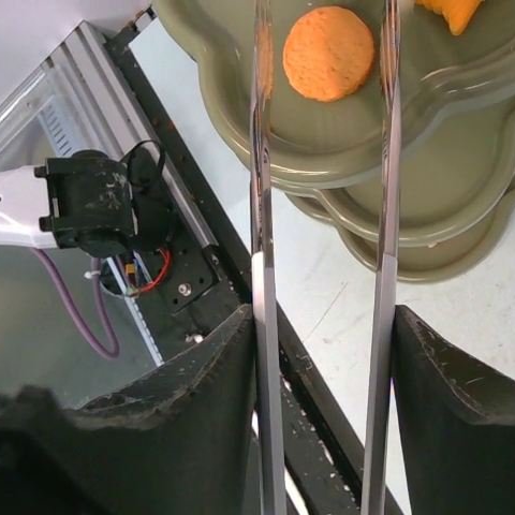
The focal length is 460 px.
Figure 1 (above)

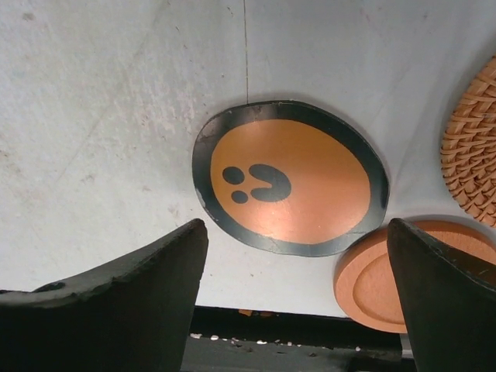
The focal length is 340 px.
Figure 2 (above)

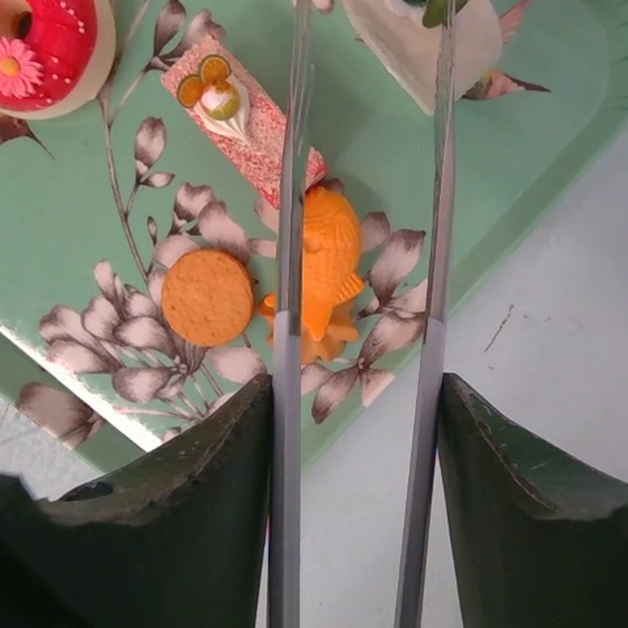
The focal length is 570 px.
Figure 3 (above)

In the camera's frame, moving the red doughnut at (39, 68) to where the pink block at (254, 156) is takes 0.080 metres right, 0.032 metres down and 0.005 metres forward.
